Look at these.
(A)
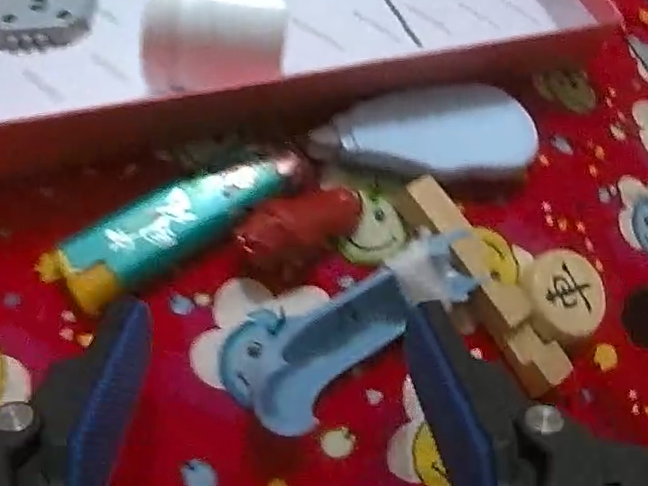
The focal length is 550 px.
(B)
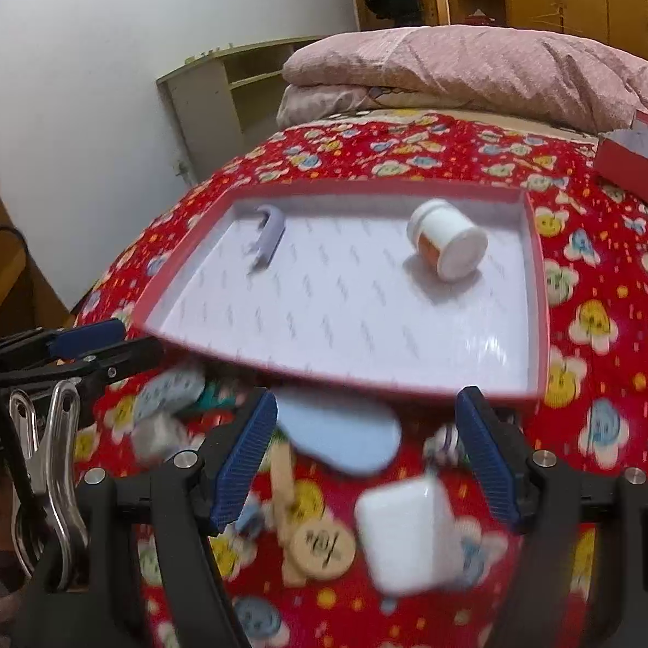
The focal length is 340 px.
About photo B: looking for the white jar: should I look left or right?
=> right
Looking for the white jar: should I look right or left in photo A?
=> left
